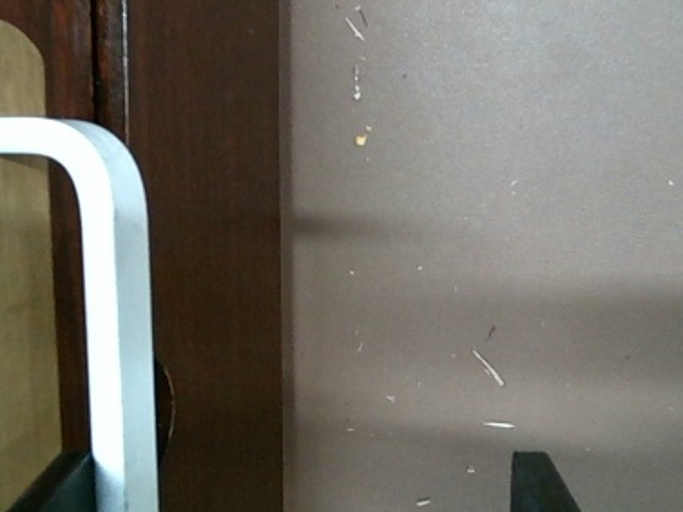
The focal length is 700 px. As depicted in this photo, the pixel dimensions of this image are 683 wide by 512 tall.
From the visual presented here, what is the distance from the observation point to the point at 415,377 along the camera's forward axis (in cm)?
28.6

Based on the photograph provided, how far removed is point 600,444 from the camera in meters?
0.267

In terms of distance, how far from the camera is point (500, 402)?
10.89 inches

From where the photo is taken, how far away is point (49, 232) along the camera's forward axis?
6.33 inches

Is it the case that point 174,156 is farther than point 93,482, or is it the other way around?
point 174,156

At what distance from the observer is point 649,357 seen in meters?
0.256

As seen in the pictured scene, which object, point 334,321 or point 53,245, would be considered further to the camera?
point 334,321

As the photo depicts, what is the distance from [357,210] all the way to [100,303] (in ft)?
0.511

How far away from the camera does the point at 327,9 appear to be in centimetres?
27.3

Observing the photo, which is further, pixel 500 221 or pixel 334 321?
pixel 334 321

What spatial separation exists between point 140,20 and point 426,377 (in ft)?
0.569

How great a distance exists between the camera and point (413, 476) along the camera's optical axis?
0.960 feet

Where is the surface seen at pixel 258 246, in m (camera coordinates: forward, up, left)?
(0.269, 0.004, 0.032)

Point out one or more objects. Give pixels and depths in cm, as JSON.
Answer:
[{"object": "handle", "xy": [118, 342], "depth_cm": 13.9}]

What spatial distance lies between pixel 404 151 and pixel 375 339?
77 mm

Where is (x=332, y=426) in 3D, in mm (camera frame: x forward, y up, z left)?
(300, -71, 4)

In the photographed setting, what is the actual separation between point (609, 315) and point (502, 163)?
2.69 inches

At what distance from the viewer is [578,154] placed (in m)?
0.253
